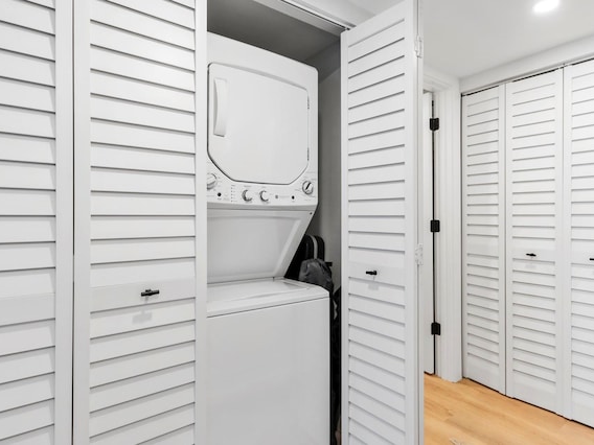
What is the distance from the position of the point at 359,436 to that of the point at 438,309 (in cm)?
149

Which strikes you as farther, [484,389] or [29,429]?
[484,389]

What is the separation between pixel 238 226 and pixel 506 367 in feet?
7.65

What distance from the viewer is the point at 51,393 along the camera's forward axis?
1037mm

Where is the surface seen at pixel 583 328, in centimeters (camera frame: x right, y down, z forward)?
(186, 69, 221)

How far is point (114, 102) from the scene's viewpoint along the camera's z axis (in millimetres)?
1135

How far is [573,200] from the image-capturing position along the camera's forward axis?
2240mm

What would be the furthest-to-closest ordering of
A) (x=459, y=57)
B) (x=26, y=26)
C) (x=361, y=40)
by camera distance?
(x=459, y=57) → (x=361, y=40) → (x=26, y=26)

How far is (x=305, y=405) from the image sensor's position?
1.67 meters

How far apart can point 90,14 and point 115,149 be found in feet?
1.35

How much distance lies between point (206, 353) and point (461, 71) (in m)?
2.73

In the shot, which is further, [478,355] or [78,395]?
[478,355]

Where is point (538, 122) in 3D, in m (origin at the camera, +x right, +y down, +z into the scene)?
(1.72, -0.71, 2.43)

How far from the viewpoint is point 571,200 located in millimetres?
2249

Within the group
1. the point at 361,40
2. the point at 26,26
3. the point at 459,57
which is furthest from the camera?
the point at 459,57

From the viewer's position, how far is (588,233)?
2.18 m

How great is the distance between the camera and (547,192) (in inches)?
93.6

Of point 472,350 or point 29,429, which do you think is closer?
point 29,429

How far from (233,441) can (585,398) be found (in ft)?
7.44

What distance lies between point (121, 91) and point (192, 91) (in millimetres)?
237

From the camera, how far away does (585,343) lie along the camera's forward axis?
7.23 feet

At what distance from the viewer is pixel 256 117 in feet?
5.50

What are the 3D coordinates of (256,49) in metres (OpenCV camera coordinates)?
(-0.19, -0.82, 1.66)
